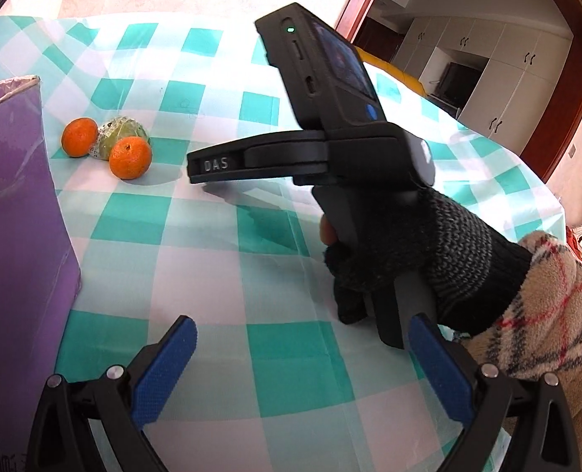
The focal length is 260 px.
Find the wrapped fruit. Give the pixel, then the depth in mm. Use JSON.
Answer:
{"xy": [116, 135], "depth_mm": 198}

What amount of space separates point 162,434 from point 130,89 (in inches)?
15.63

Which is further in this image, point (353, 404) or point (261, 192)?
point (261, 192)

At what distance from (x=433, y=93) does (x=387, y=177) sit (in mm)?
3533

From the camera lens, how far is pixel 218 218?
8.00 inches

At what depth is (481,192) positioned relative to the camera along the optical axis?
350mm

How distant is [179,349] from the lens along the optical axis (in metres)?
0.090

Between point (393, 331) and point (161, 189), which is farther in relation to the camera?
point (161, 189)

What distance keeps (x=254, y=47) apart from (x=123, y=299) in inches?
15.81

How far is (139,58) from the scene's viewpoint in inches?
10.61

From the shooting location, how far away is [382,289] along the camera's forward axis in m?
0.136

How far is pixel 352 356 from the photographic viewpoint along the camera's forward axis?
5.83 inches

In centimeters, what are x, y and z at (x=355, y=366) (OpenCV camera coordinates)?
(4.0, 8.2, 14.3)

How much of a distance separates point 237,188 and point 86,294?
0.548 feet

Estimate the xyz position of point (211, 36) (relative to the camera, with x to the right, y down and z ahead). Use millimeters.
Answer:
(-132, -319, 305)

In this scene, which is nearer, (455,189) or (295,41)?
(295,41)

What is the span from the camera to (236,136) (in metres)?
0.316

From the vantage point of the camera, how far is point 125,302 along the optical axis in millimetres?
125
